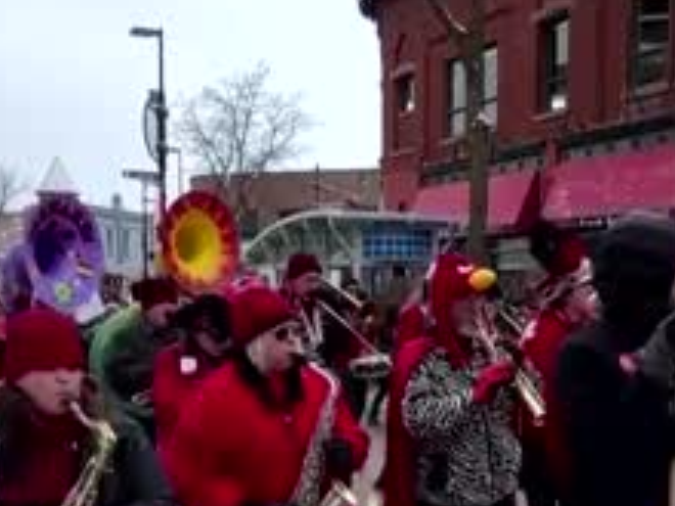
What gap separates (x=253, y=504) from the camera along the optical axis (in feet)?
13.0

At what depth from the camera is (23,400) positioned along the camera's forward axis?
10.2 feet

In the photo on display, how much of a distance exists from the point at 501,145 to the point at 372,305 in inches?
505

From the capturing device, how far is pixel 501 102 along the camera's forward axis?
27.4m

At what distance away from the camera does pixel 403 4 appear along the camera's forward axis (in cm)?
3273

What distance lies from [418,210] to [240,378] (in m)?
26.5

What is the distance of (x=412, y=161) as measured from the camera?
3181 centimetres

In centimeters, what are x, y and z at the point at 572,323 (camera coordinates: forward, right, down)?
(606, 119, 36)

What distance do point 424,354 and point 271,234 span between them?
27.6m

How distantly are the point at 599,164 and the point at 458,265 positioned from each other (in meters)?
18.9

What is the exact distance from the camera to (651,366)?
11.6ft

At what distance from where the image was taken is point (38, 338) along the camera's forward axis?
305cm

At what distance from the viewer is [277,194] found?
79.4 metres

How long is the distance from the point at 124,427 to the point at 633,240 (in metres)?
1.69

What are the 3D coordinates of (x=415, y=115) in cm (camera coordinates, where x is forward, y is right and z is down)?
(3179, 205, -353)

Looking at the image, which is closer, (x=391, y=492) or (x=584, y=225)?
(x=391, y=492)

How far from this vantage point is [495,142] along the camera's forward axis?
88.9 ft

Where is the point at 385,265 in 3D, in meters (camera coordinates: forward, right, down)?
(29.06, 1.16, 0.32)

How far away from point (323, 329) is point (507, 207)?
1852 centimetres
